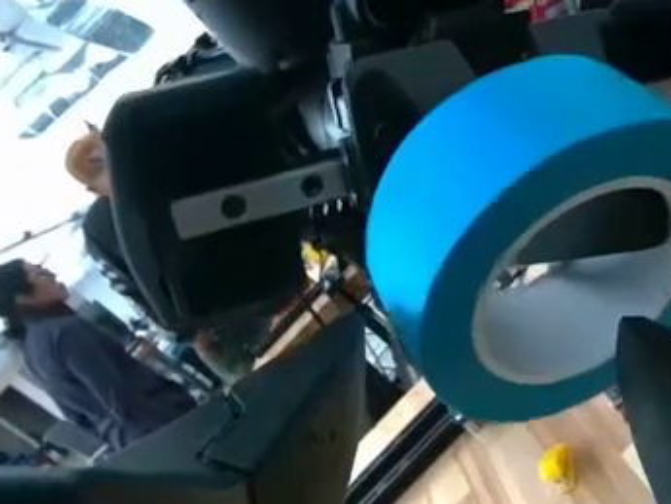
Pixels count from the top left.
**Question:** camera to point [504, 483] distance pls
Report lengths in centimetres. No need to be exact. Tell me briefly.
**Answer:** Point [504, 483] sits 56 centimetres from the camera.

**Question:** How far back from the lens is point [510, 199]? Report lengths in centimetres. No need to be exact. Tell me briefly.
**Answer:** Point [510, 199] is at a depth of 8 centimetres.

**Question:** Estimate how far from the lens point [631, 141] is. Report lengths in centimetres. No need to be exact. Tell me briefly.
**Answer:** Point [631, 141] is at a depth of 8 centimetres.

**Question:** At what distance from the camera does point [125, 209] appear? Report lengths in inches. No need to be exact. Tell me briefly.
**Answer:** In camera coordinates, point [125, 209] has a depth of 6 inches.

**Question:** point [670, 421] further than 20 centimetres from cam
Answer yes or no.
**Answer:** No.

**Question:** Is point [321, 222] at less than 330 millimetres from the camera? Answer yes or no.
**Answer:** Yes.

